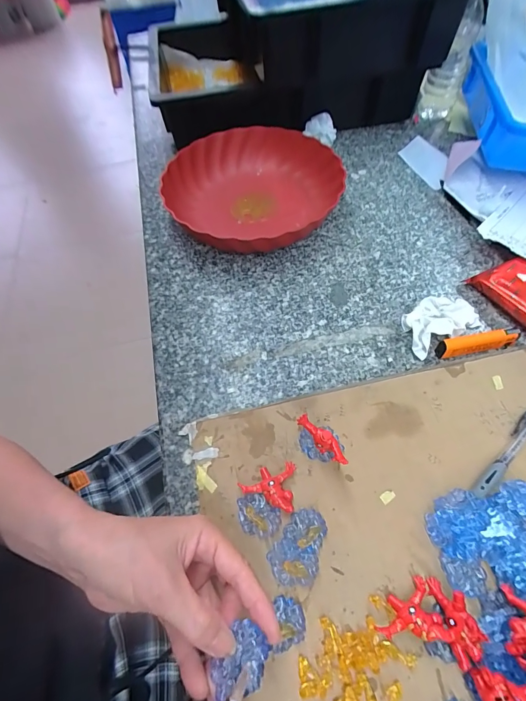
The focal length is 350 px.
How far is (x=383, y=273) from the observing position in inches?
17.16

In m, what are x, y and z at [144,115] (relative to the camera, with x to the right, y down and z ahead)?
(-0.233, -0.461, 0.679)

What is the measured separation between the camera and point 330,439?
0.280 m

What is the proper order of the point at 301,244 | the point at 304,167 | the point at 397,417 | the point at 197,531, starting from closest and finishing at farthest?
the point at 197,531
the point at 397,417
the point at 301,244
the point at 304,167

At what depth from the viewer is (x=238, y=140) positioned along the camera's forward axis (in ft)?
1.763

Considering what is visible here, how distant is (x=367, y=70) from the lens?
0.506 m

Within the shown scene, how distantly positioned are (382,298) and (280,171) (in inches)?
11.33

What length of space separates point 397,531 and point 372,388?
12.6 cm

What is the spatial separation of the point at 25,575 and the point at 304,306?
0.352 metres

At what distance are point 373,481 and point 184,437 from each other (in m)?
0.178

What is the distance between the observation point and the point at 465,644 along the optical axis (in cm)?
22.7

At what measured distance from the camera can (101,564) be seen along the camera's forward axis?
208 millimetres

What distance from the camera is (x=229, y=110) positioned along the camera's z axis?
0.560m

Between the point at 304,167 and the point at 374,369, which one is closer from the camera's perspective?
the point at 374,369

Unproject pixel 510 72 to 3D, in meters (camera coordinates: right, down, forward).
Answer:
(0.344, -0.387, 0.482)

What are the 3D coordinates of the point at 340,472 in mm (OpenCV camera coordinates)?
(68, 107, 306)

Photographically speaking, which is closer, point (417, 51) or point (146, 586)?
point (146, 586)

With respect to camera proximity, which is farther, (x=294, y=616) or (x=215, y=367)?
(x=215, y=367)

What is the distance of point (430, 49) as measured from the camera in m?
0.497

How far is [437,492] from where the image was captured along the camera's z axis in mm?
293

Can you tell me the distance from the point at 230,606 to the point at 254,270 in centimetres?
35.1

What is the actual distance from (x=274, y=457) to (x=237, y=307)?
0.185 meters

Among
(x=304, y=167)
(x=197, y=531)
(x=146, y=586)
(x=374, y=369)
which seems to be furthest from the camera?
(x=304, y=167)
